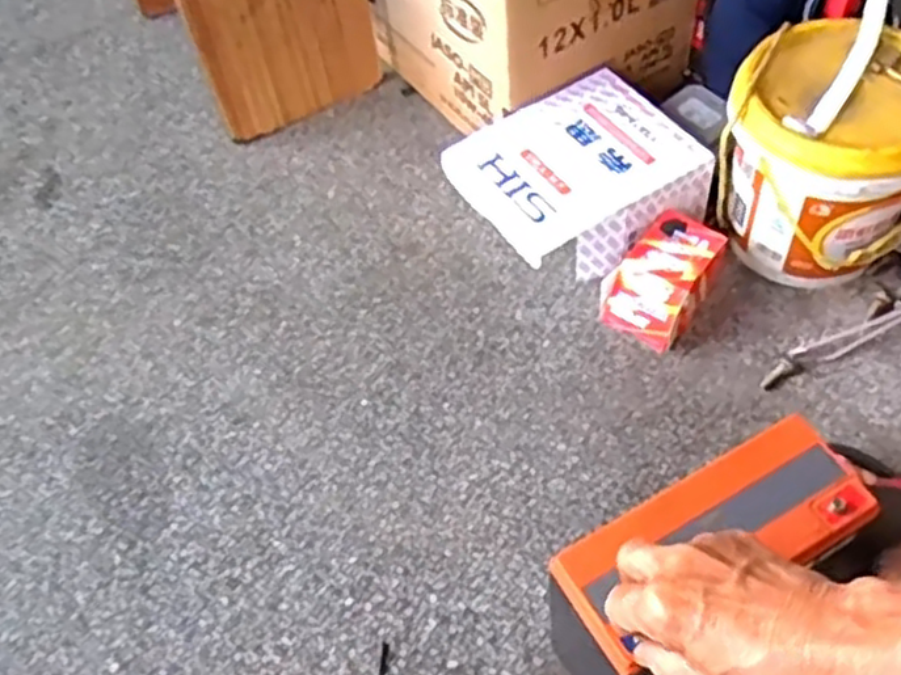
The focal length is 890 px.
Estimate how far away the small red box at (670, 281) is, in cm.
78.5
